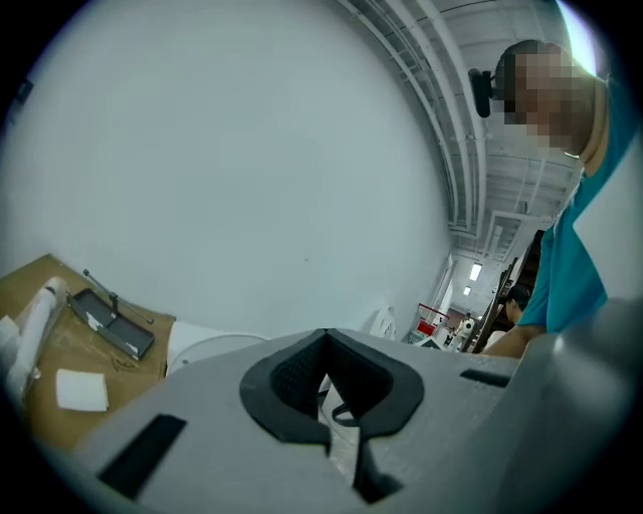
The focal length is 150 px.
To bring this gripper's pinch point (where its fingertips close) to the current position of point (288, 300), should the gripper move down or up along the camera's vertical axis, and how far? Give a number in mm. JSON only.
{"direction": "down", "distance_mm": 152}

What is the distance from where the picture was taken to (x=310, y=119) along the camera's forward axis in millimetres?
504

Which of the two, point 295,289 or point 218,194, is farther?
point 295,289

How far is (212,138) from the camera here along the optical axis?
1.122ft

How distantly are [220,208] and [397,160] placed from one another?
3.575ft

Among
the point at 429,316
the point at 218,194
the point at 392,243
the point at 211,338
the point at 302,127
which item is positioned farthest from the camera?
the point at 429,316

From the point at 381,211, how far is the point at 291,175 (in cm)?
60.8

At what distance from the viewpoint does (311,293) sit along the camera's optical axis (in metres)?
0.731

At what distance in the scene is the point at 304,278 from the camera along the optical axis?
2.249 ft

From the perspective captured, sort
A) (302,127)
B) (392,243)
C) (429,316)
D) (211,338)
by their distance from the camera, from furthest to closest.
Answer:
(429,316)
(392,243)
(302,127)
(211,338)

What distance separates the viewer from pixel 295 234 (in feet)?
1.993

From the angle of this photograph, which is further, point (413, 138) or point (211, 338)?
point (413, 138)

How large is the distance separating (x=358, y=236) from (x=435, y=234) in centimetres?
154.6

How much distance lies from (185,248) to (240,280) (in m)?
0.220

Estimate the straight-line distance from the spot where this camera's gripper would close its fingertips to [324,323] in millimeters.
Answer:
806

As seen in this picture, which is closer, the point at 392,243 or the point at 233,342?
the point at 233,342

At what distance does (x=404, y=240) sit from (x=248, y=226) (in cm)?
116.0

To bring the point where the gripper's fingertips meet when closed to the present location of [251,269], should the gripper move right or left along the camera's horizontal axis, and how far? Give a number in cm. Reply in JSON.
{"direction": "left", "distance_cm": 27.4}

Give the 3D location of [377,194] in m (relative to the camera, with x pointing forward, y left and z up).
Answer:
(0.841, -0.323, 0.366)

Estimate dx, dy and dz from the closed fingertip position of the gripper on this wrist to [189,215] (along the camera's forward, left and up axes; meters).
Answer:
(0.261, 0.421, 0.178)

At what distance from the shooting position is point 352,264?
2.795ft

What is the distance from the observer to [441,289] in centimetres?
263.4

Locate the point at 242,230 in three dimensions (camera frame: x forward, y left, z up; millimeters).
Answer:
(483, 277, 87)

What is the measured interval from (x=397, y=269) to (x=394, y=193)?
633 mm

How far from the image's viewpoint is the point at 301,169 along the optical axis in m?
0.549

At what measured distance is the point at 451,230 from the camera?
219.4 cm

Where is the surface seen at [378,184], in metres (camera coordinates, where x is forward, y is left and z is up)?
(0.826, -0.328, 0.426)
